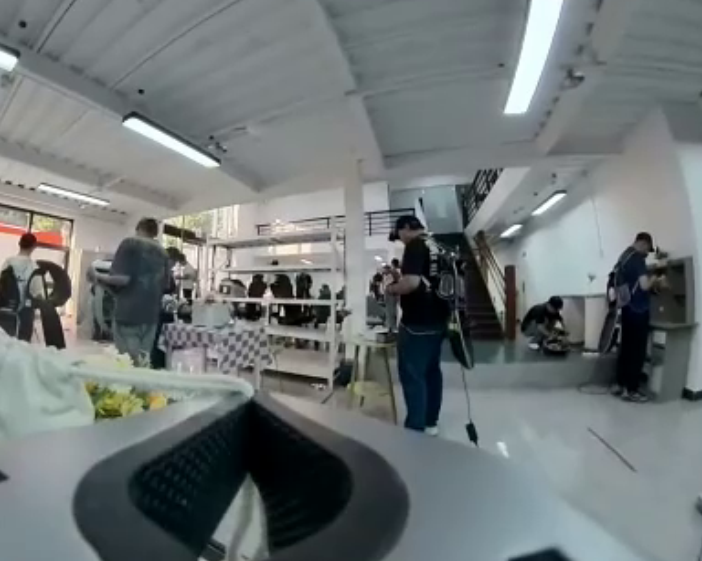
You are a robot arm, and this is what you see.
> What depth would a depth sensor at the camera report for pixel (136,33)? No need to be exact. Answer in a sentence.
Pixel (136,33) has a depth from the camera of 1.1 m.
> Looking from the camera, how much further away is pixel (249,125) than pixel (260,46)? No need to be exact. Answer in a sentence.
The range offset of pixel (249,125) beyond pixel (260,46) is 0.6 m.
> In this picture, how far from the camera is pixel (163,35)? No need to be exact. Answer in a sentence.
The photo places pixel (163,35) at a depth of 1.2 m.
